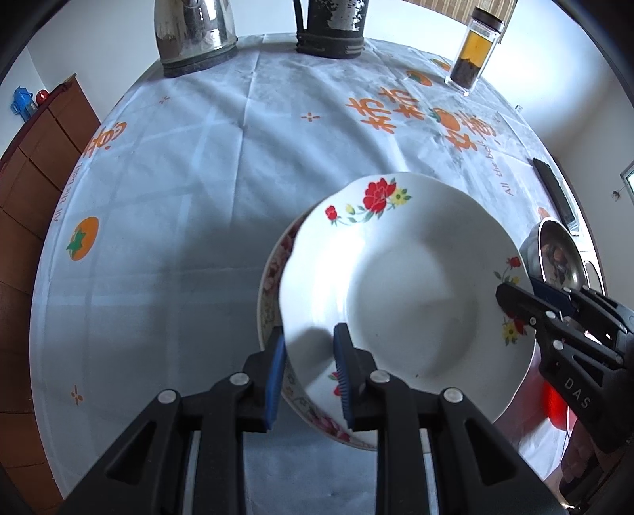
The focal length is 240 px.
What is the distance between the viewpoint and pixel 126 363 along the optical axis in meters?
0.14

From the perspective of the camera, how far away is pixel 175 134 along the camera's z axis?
22.7 cm

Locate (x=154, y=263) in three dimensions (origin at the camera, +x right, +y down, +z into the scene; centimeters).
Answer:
(-13.1, -0.6, 17.4)

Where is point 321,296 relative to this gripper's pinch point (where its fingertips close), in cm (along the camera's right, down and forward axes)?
(0.7, -2.0, 1.0)

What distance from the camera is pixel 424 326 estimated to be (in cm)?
15.0

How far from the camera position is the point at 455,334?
5.75 inches

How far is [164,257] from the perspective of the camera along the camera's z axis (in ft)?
0.58

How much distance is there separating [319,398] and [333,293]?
0.06 metres

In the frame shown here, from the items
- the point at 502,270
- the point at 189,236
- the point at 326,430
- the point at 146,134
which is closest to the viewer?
the point at 326,430

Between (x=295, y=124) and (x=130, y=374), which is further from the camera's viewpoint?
(x=295, y=124)

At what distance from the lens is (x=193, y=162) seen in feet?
0.69

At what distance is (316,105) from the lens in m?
0.25

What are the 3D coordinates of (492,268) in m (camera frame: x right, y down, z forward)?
(0.139, -0.002, 0.147)

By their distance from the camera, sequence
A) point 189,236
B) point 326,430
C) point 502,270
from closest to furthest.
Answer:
point 326,430
point 502,270
point 189,236

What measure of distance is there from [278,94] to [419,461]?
1.191ft

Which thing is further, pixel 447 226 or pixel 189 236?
pixel 189 236

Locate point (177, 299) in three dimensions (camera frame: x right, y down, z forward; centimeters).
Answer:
(-10.2, 2.2, 16.5)

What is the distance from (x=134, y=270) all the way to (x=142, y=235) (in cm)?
3.4

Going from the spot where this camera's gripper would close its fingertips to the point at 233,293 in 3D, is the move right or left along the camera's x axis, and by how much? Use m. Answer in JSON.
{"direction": "left", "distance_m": 0.055}

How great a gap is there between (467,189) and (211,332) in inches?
11.45

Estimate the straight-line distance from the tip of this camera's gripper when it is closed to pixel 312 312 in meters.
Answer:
0.01

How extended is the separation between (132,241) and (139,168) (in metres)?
0.10

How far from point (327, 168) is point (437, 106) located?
0.853 feet

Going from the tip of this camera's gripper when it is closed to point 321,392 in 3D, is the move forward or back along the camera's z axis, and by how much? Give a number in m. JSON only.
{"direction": "back", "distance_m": 0.022}

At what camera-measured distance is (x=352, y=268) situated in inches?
6.16

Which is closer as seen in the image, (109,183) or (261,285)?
(261,285)

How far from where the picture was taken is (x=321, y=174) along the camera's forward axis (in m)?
0.21
